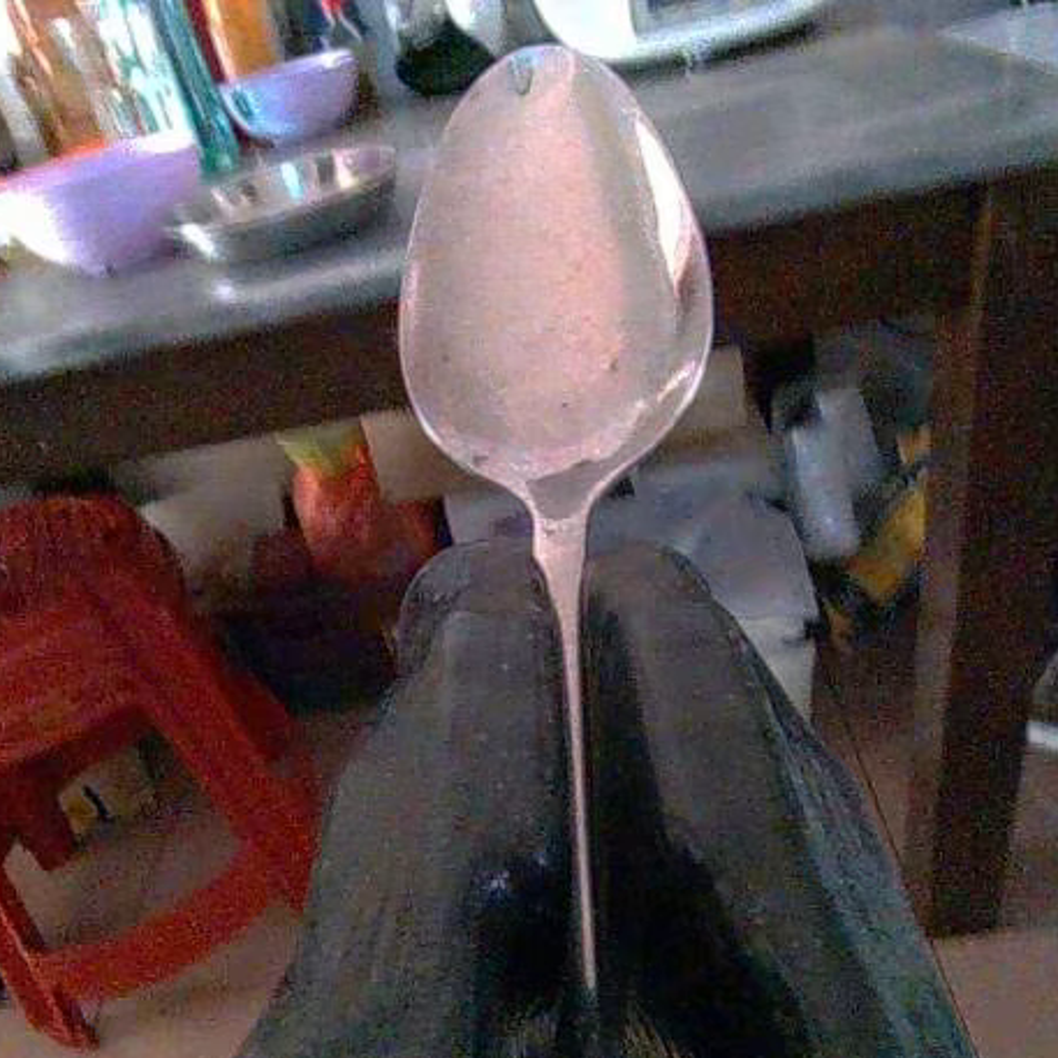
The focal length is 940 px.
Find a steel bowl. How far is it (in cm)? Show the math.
Pixel: (221, 225)
Endpoints: (179, 238), (395, 175)
Size in pixels = √((395 - 179)² + (238 - 175)²) = 225 px
Real size ≈ 13.4 cm
Depth = focal length · real size / size in pixels = 940 · 13.4 / 225 = 56.0 cm
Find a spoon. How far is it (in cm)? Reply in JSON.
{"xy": [554, 318], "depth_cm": 11.9}
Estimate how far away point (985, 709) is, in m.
0.67
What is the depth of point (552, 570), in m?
0.10
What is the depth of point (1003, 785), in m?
0.71
